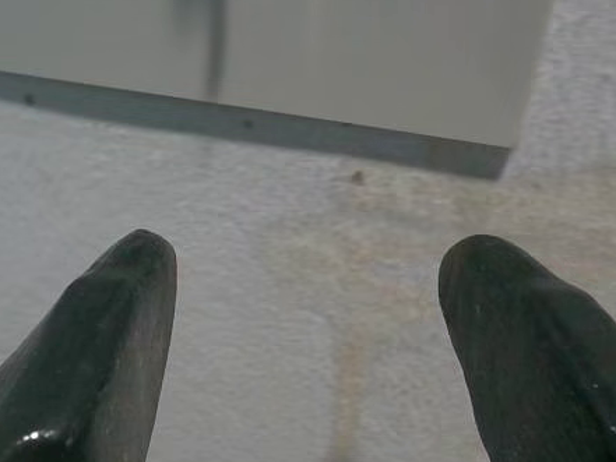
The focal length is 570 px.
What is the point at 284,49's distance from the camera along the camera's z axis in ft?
0.473

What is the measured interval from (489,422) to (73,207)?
156 millimetres

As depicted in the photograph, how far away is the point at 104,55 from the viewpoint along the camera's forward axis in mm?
162

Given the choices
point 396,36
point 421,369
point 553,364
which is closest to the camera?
point 553,364

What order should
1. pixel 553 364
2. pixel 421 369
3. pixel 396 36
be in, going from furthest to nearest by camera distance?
pixel 421 369 → pixel 396 36 → pixel 553 364

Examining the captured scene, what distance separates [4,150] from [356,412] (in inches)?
5.99

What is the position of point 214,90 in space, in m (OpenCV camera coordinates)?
(-0.026, -0.039, 0.155)

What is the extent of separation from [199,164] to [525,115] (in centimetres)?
9.0

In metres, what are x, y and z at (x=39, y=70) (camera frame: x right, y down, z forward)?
(-0.085, -0.051, 0.172)

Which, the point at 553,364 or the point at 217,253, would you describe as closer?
the point at 553,364

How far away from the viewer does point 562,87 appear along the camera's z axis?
0.129 metres

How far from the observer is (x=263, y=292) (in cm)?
17.8

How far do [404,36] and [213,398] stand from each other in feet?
0.459

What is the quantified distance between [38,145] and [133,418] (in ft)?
0.480

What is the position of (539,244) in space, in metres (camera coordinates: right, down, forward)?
(0.058, 0.003, 0.145)

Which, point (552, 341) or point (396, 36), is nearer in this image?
point (552, 341)

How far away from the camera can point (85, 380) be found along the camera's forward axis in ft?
0.193

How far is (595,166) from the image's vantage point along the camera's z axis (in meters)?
0.134

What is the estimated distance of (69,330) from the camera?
6.5 cm

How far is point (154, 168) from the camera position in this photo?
6.85 inches

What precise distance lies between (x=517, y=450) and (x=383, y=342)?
0.094 metres

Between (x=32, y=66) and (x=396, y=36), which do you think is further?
(x=32, y=66)

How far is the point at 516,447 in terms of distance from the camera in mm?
77
